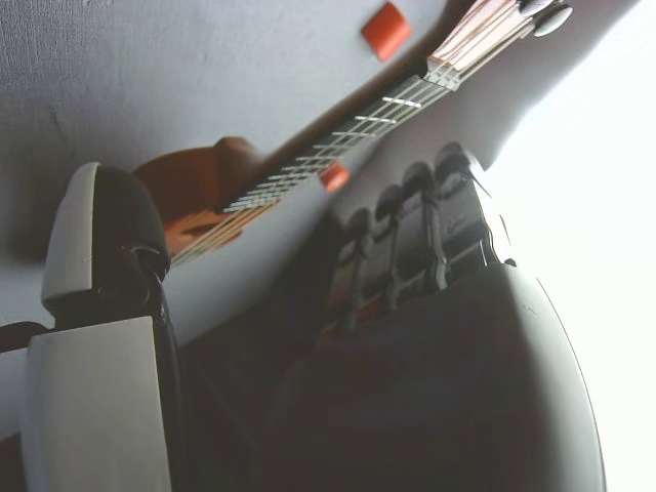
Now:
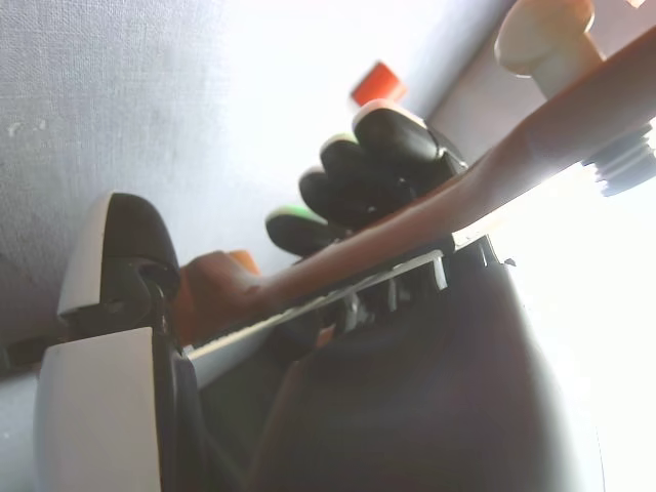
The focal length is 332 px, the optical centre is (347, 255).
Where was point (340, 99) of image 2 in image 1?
[350, 31]
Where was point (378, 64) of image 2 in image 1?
[386, 3]
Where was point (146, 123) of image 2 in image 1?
[186, 19]
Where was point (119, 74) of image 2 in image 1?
out of view
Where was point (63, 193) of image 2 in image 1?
[114, 72]
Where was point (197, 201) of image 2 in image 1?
[218, 111]
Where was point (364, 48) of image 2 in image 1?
out of view
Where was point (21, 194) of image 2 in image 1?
[82, 64]
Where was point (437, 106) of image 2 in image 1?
hidden
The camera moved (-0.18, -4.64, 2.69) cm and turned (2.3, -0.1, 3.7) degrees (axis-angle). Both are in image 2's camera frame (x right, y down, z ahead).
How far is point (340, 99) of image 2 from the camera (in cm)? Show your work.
Same point in image 1: (350, 31)
Lens distortion: small
Without the rotation = (350, 31) rotated by (-2.3, 0.1, -3.7) degrees = (337, 50)
Disparity in y = 50 - 99 = -49 px
Pixels from centre = 50 - 255 = -205 px
Depth = (focal length × move down - pixels from centre × move ahead) / disparity = (332 × (-4.64) - (-205) × 2.69) / (-49) = (-1540.48 - (-551.45)) / (-49) = -989.03 / (-49) = 20.2 cm
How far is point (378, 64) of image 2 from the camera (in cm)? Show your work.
Same point in image 1: (386, 3)
Lens distortion: small
Without the rotation = (386, 3) rotated by (-2.3, 0.1, -3.7) degrees = (370, 21)
Disparity in y = 21 - 64 = -43 px
Pixels from centre = 21 - 255 = -234 px
Depth = (focal length × move down - pixels from centre × move ahead) / disparity = (332 × (-4.64) - (-234) × 2.69) / (-43) = (-1540.48 - (-629.46)) / (-43) = -911.02 / (-43) = 21.2 cm
